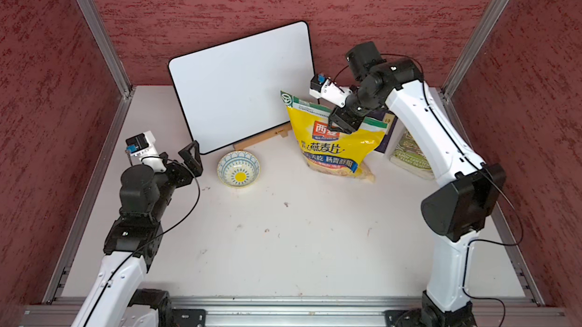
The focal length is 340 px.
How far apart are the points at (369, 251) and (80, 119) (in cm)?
89.3
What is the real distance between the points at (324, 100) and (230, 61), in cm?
28.4
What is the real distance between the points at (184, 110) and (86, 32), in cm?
42.0
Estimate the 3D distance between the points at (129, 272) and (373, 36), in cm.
94.4
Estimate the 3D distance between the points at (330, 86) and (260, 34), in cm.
28.7
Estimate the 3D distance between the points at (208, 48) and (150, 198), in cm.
44.2
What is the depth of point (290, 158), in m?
1.065
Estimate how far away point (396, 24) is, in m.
1.066
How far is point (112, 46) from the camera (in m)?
1.110
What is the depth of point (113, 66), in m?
1.179
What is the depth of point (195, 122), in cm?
93.5
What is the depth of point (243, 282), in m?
0.821
